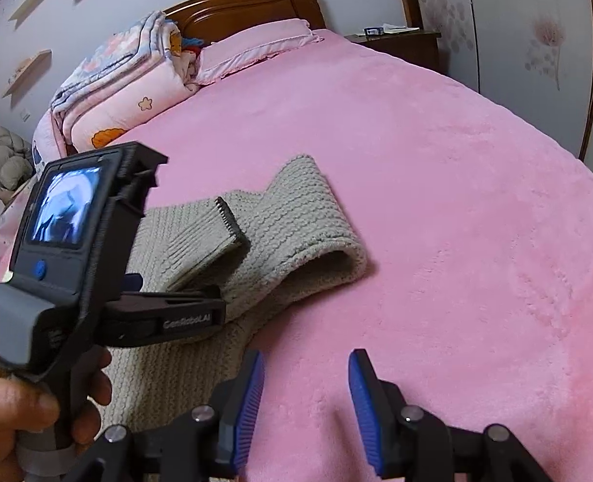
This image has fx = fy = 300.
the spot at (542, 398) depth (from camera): 0.11 m
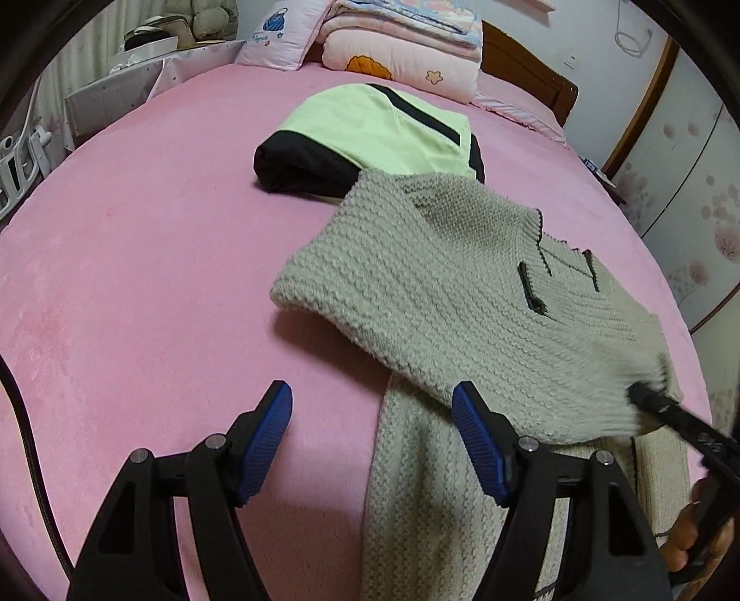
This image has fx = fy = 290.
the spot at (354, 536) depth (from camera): 0.12 m
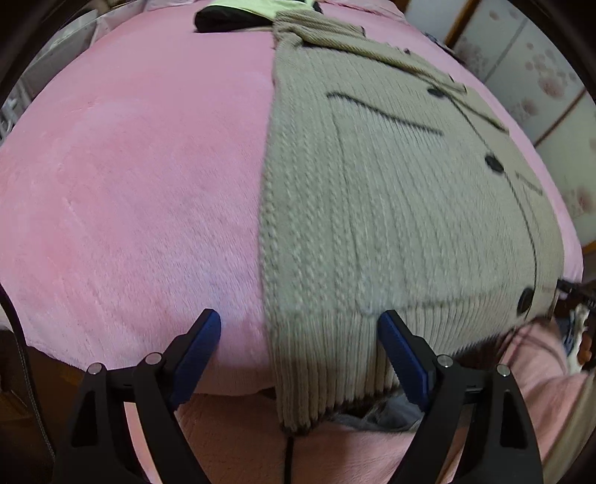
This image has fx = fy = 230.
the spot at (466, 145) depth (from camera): 0.19 m
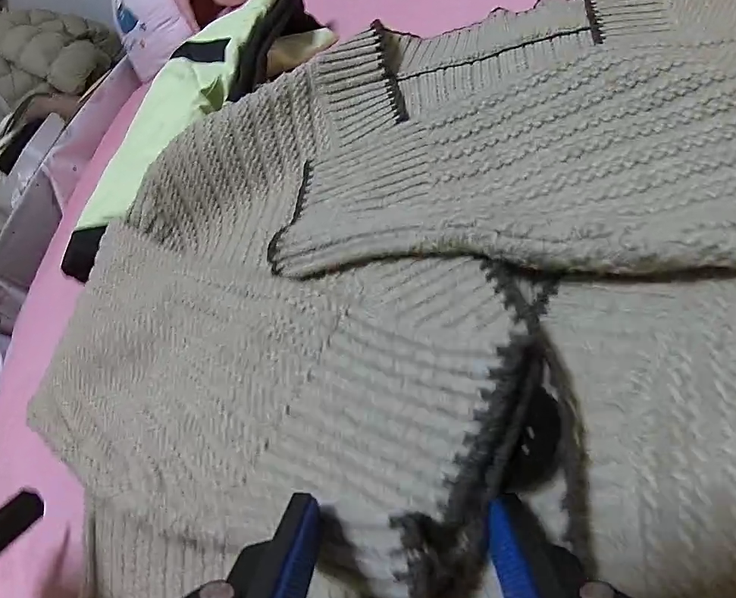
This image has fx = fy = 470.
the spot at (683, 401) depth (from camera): 0.09 m
